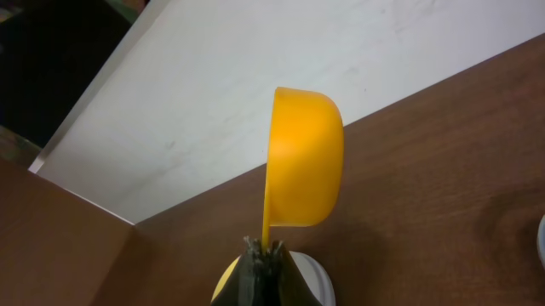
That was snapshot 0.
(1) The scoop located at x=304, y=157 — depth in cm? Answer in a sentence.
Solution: The photo places the scoop located at x=304, y=157 at a depth of 10.0 cm.
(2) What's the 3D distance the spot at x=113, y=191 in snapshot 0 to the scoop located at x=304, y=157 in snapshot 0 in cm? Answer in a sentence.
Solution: Going straight from the spot at x=113, y=191 in snapshot 0 to the scoop located at x=304, y=157 in snapshot 0 covers 96.1 cm.
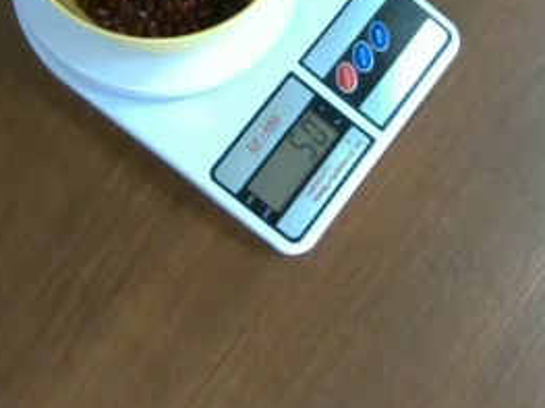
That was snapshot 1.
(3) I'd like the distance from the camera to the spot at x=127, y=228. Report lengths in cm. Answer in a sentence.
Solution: The spot at x=127, y=228 has a depth from the camera of 34.4 cm.
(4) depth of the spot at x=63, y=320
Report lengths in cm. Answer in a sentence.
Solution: Looking through the camera, the spot at x=63, y=320 is about 33.5 cm away.
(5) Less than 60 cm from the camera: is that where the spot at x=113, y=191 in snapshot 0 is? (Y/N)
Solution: N
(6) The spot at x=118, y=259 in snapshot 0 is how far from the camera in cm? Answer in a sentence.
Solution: From where the picture was taken, the spot at x=118, y=259 in snapshot 0 is about 93.3 cm away.
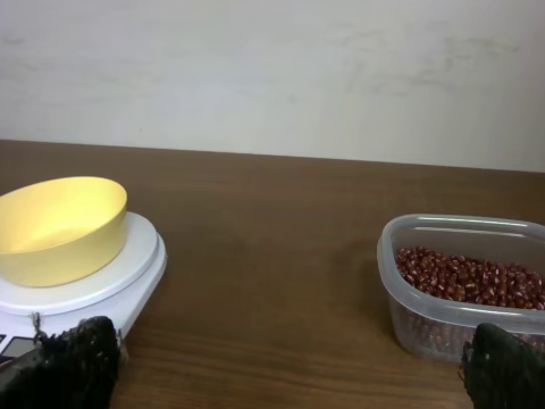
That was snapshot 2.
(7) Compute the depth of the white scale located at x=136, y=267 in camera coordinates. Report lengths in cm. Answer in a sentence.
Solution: Along the camera's viewing axis, the white scale located at x=136, y=267 is 33.0 cm out.
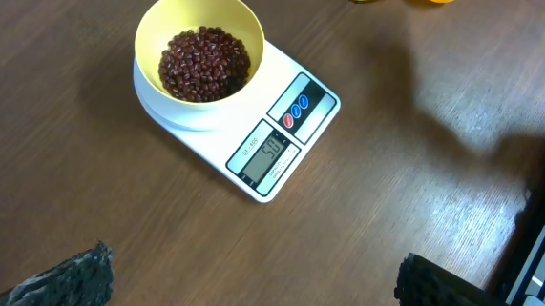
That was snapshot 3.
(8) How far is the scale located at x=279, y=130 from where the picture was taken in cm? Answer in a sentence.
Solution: From the lens, the scale located at x=279, y=130 is about 34.3 cm away.
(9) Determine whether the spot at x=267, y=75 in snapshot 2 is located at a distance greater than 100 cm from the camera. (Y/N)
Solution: N
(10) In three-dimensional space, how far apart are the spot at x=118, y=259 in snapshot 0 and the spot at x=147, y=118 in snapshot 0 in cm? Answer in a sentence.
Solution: As the crow flies, the spot at x=118, y=259 in snapshot 0 to the spot at x=147, y=118 in snapshot 0 is 58.5 cm.
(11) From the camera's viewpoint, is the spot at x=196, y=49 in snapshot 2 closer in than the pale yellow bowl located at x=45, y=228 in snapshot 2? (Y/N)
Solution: N
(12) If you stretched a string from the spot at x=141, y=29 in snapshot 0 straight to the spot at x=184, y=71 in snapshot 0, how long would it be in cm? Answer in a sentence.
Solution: The distance separating the spot at x=141, y=29 in snapshot 0 and the spot at x=184, y=71 in snapshot 0 is roughly 10.1 cm.
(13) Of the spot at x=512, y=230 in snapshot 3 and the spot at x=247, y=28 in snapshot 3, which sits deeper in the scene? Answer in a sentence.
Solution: Looking at the spot at x=512, y=230 in snapshot 3 and the spot at x=247, y=28 in snapshot 3, the one further back is the spot at x=512, y=230 in snapshot 3.
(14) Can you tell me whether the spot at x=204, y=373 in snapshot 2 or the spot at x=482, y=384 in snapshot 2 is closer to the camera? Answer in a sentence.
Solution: Of the spot at x=204, y=373 in snapshot 2 and the spot at x=482, y=384 in snapshot 2, the camera is closer to the spot at x=482, y=384 in snapshot 2.
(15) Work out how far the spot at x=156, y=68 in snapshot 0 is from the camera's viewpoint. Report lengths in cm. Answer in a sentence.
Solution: The camera depth at the spot at x=156, y=68 in snapshot 0 is 53.3 cm.
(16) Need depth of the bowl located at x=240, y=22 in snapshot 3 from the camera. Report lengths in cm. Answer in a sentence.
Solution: The camera's distance to the bowl located at x=240, y=22 in snapshot 3 comes out to 31.7 cm.
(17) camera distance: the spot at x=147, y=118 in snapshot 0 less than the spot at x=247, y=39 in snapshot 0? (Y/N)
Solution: N
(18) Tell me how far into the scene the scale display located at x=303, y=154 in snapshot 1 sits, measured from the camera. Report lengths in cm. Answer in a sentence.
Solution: Judging by eye, the scale display located at x=303, y=154 in snapshot 1 is 33.6 cm from the camera.
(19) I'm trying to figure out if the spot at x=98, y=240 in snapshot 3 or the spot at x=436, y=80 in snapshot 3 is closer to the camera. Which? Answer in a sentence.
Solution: For the spot at x=98, y=240 in snapshot 3 versus the spot at x=436, y=80 in snapshot 3, closer to the camera is the spot at x=98, y=240 in snapshot 3.
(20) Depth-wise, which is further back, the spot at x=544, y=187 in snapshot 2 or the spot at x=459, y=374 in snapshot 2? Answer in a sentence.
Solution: Of the pair the spot at x=544, y=187 in snapshot 2 and the spot at x=459, y=374 in snapshot 2, the one farther out is the spot at x=544, y=187 in snapshot 2.
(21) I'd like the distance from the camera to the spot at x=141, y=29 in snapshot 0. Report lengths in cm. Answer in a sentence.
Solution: In camera coordinates, the spot at x=141, y=29 in snapshot 0 has a depth of 49.3 cm.
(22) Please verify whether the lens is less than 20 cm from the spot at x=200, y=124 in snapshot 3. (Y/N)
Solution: N
